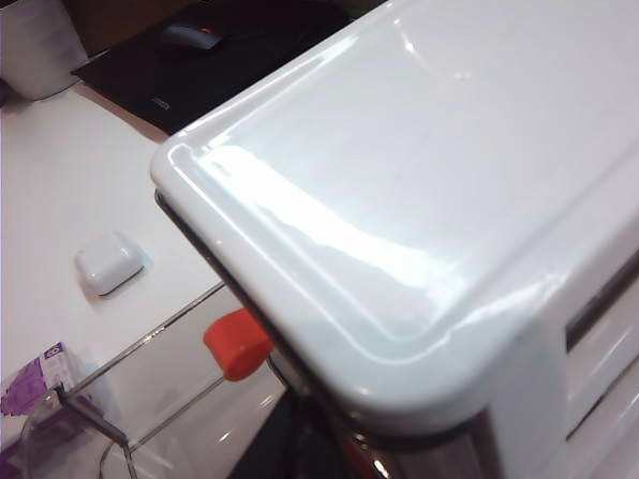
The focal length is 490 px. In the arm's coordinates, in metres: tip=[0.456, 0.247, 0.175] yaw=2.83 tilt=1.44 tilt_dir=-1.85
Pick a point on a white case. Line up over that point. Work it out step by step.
White case: at (108, 264)
Going straight down, the gripper lands at: (303, 409)
Offset right in the picture ≈ -0.211 m
Offset up in the picture ≈ 0.211 m
Picture right, in the arm's axes = (cos(yaw), sin(yaw)) = (cos(2.83), sin(2.83)) = (-0.952, 0.307)
Picture up, in the arm's axes = (-sin(yaw), cos(yaw)) = (-0.307, -0.952)
Move = offset right × picture right + offset up × picture up = -0.211 × (-0.952, 0.307) + 0.211 × (-0.307, -0.952) = (0.136, -0.266) m
Target = tip + move = (0.456, 0.247) + (0.136, -0.266) = (0.592, -0.019) m
Distance to move = √(0.136² + (-0.266)²) = 0.299 m
Lined up before the move (within 0.02 m)? 0.299 ≥ 0.02, so no
